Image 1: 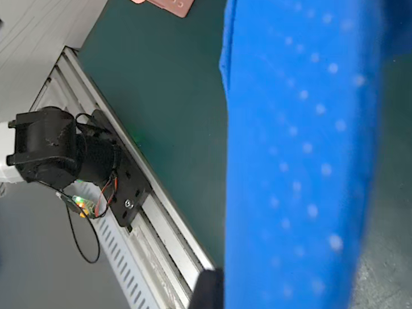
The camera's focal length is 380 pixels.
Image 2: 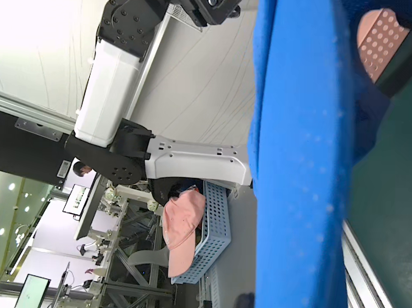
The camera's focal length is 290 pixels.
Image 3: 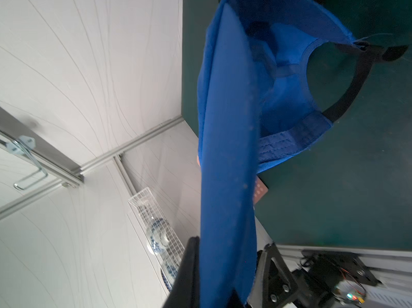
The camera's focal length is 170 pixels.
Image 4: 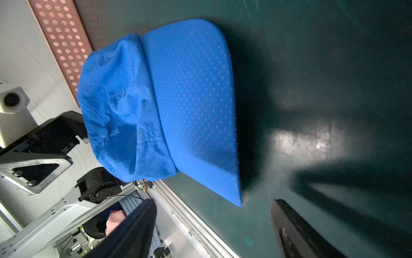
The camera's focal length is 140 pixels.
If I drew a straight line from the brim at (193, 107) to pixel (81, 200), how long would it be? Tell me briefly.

The actual distance between the brim at (193, 107) and pixel (81, 200) is close to 18.5 inches.

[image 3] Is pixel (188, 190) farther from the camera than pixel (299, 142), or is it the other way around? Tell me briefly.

Measured from the camera, the farther of pixel (188, 190) and pixel (299, 142) is pixel (188, 190).

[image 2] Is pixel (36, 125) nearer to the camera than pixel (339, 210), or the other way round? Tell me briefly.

Looking at pixel (339, 210) and pixel (36, 125), the camera sits closer to pixel (339, 210).

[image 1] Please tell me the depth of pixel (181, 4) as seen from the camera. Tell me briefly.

The depth of pixel (181, 4) is 21.9 inches.

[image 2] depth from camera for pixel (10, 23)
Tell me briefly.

The depth of pixel (10, 23) is 26.9 inches.

